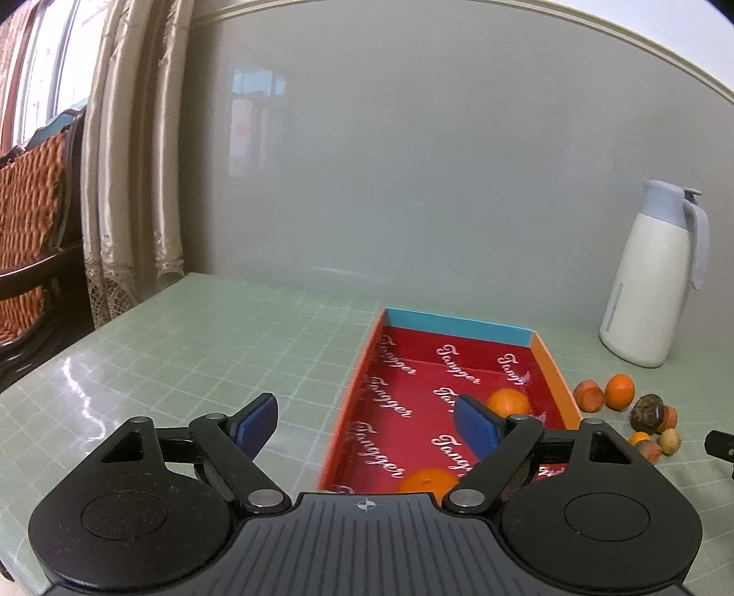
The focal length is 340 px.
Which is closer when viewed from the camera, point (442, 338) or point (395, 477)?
point (395, 477)

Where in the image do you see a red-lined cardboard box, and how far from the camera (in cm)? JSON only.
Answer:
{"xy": [554, 375], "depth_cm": 26.3}

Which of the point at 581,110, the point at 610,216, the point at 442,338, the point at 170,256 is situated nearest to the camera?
the point at 442,338

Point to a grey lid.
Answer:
(664, 201)

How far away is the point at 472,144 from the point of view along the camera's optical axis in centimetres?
45.2

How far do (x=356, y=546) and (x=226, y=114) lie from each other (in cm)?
66.7

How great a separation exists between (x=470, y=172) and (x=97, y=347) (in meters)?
0.563

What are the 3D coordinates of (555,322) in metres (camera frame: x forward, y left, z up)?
(0.505, -0.313, -0.010)

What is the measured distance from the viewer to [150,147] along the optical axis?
480 millimetres

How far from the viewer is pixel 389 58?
424 millimetres

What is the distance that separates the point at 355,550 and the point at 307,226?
55.5cm

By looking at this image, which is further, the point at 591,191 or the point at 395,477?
the point at 591,191

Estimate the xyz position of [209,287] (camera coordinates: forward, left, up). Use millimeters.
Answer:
(520, 256, 48)

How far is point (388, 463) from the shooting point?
0.233 metres

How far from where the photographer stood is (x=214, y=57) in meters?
0.466

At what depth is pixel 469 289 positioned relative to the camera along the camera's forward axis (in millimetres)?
535

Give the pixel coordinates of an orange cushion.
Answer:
[26,221]

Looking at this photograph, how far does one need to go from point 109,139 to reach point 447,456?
67.1cm

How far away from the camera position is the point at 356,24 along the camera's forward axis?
16.03 inches

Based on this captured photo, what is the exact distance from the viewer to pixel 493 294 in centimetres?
52.8
